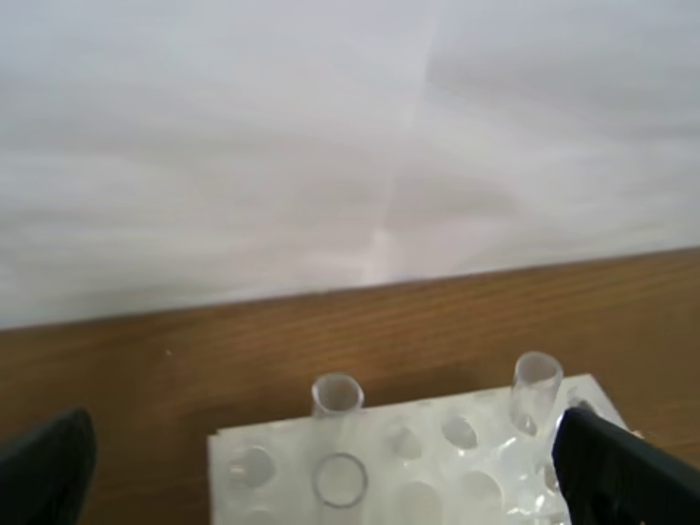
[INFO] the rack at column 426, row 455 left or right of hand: Right
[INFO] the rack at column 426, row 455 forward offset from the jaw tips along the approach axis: 0.065 metres
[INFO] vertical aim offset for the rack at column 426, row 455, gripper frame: Down 0.077 metres
